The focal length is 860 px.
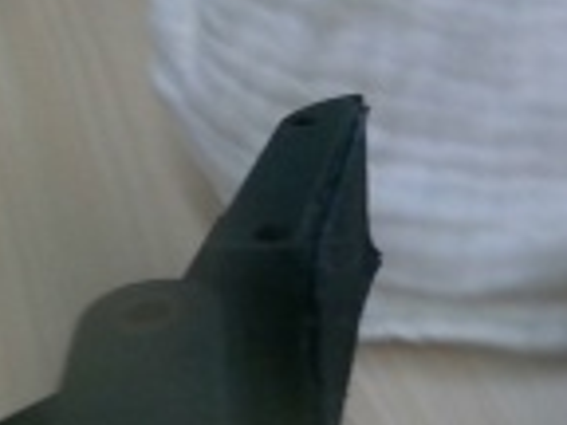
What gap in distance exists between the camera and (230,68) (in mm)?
202

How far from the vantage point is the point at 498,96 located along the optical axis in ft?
0.61

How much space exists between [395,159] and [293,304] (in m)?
0.12

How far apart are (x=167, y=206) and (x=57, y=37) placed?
7.6 centimetres

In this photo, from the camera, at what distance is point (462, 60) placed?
18.8 cm

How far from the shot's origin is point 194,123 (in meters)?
0.21

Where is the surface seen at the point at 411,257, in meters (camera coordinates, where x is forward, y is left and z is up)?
(0.181, -0.027, -0.010)

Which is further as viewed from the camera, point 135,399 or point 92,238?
point 92,238

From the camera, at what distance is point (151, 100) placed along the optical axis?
23.1 centimetres

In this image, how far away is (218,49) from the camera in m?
0.20

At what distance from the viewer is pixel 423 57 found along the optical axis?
19.0 centimetres

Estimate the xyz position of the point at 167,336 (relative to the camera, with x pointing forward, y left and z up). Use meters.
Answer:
(0.070, 0.008, -0.009)

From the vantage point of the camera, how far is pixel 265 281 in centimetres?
7.4

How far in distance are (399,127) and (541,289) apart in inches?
1.89

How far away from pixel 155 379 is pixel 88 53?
19.6 cm

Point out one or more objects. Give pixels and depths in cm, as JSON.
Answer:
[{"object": "cloth", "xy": [561, 131], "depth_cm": 17.8}]

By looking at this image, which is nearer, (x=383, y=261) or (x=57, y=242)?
(x=383, y=261)

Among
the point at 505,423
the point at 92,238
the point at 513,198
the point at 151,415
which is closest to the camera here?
the point at 151,415
